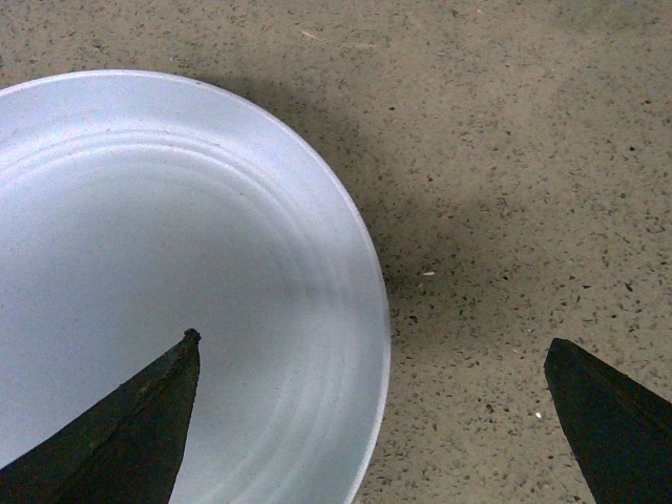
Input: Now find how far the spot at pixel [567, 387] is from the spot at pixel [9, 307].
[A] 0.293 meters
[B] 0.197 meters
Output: B
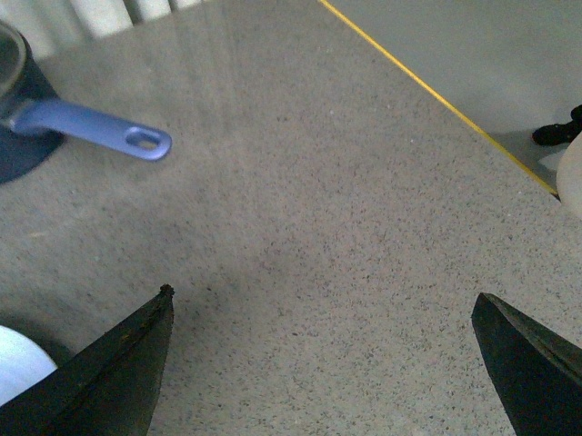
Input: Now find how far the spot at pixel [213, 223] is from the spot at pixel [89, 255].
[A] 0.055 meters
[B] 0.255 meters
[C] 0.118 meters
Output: C
